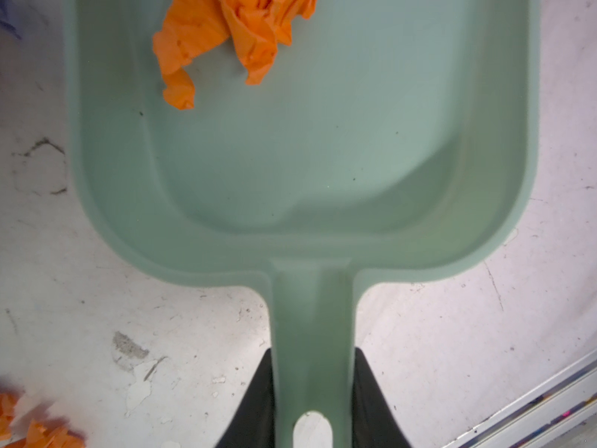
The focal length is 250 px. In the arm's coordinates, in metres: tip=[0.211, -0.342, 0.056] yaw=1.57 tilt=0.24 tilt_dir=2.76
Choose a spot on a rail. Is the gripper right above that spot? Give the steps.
Rail: pixel (583, 391)
Spot straight below the gripper: (312, 366)
Gap right in the picture ≈ 0.197 m
Gap up in the picture ≈ -0.081 m
Picture right, in the arm's axes = (cos(yaw), sin(yaw)) = (cos(1.57), sin(1.57)) = (0.001, 1.000)
Picture up, in the arm's axes = (-sin(yaw), cos(yaw)) = (-1.000, 0.001)
Move = gap right × picture right + gap up × picture up = 0.197 × (0.001, 1.000) + (-0.081) × (-1.000, 0.001) = (0.081, 0.197) m
Target = tip + move = (0.211, -0.342) + (0.081, 0.197) = (0.292, -0.145) m
Distance to move = √(0.081² + 0.197²) = 0.213 m
Lined up (within 0.02 m)? 0.213 ≥ 0.02, so no
